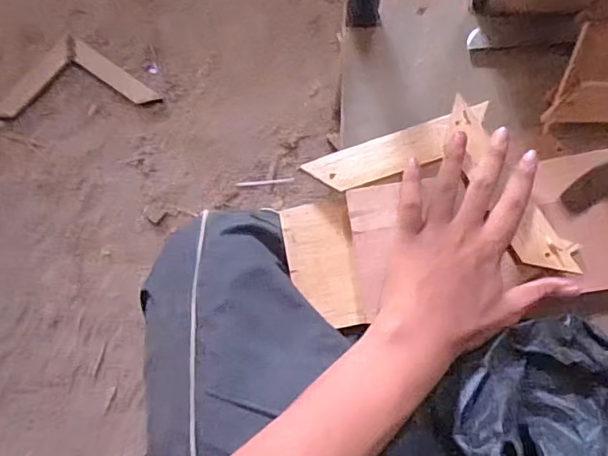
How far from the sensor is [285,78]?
909mm

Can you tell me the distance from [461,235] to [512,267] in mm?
53

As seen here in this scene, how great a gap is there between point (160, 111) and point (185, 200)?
15.6 cm

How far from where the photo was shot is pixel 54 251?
89.9 centimetres

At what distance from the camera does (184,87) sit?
91.0 centimetres

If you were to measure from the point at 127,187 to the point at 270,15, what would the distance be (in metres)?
0.38

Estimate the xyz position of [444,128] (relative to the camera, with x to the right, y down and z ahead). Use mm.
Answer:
(118, -83, 444)

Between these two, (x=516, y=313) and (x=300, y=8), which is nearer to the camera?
(x=516, y=313)

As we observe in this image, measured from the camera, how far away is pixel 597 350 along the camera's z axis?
39.9cm

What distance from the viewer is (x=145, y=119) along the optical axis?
0.91 metres

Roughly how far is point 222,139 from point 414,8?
0.47 metres

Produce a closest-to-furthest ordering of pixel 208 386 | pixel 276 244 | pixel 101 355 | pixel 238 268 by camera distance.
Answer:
pixel 208 386 → pixel 238 268 → pixel 276 244 → pixel 101 355

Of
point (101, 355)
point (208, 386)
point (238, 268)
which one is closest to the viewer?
point (208, 386)

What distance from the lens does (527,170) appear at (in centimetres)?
41.3

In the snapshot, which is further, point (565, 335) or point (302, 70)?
point (302, 70)

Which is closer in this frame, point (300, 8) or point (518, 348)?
point (518, 348)

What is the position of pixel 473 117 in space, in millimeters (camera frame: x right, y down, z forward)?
(142, -92, 440)

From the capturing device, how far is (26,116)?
35.49 inches

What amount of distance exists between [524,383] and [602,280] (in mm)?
99

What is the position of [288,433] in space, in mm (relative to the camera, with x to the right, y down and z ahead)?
(-9, 123, 319)

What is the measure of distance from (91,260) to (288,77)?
45.1 cm

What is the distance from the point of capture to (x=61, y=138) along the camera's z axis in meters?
0.90

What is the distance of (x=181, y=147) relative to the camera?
35.52 inches
